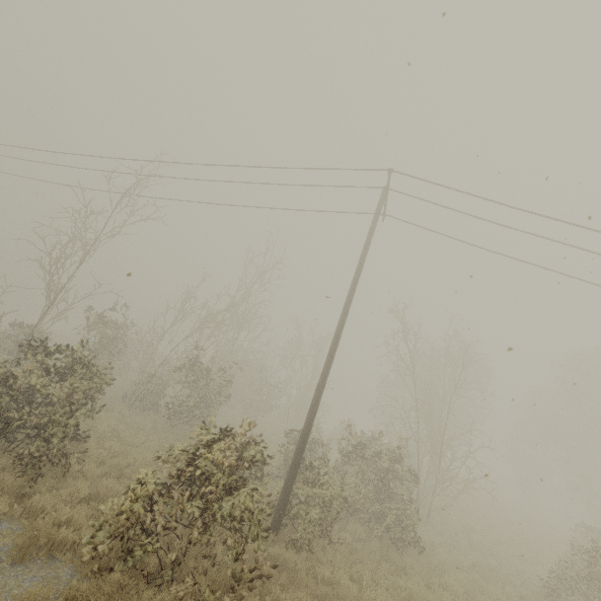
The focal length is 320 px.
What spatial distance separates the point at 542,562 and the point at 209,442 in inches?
760

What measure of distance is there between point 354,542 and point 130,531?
8.15 meters

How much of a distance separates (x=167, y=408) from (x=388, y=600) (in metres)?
11.7

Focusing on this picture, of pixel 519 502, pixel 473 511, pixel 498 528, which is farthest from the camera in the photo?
pixel 519 502

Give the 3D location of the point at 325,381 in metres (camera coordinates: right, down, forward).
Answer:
(0.79, 2.58, 9.98)

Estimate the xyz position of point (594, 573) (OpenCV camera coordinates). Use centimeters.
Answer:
(965, 899, 1012)

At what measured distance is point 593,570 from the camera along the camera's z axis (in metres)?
9.57

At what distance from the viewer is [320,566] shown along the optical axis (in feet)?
27.5

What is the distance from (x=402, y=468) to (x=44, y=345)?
1226 cm

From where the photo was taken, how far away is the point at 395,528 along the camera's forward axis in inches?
438

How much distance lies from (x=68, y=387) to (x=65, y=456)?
1.74 m

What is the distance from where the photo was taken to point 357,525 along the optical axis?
11.0 metres

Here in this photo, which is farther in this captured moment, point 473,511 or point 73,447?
point 473,511

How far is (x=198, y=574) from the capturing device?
565 centimetres

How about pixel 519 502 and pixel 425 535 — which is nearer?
pixel 425 535

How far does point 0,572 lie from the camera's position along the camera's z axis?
517cm

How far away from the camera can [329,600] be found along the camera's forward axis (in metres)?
7.01

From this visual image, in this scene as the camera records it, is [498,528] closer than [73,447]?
No

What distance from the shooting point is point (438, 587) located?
32.3 ft

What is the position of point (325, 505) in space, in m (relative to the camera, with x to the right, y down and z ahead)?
(0.76, 6.27, 9.58)

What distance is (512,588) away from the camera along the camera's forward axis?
1128 centimetres

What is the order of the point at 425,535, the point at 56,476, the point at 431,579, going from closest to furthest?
the point at 56,476 → the point at 431,579 → the point at 425,535
